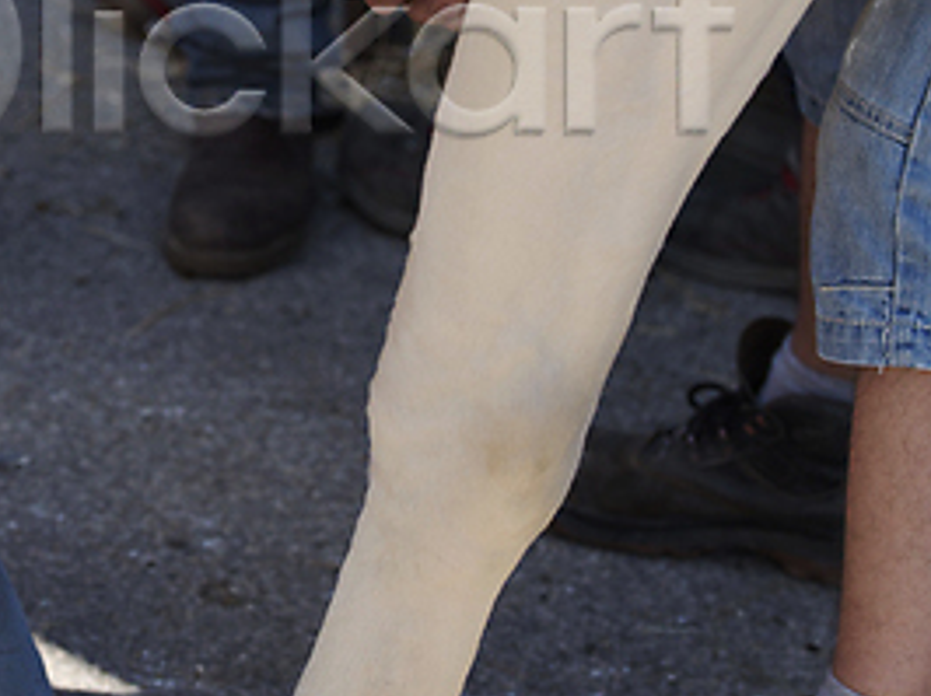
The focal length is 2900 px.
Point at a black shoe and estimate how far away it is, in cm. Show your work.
Location: (722, 477)
Edge pixels: (561, 508), (848, 452)
Size in pixels = √((848 − 561)² + (508 − 452)²) = 292 px
True size ≈ 19.0 cm
Distance = focal length × true size ÷ size in pixels = 2900 × 19.0 ÷ 292 = 188.7 cm
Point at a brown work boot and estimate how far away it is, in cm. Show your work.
Location: (239, 201)
Edge pixels: (183, 274), (306, 131)
Size in pixels = √((306 − 183)² + (274 − 131)²) = 189 px
True size ≈ 14.8 cm
Distance = focal length × true size ÷ size in pixels = 2900 × 14.8 ÷ 189 = 227.1 cm
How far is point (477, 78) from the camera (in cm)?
133.5
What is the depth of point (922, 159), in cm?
154.8
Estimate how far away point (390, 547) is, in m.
1.41
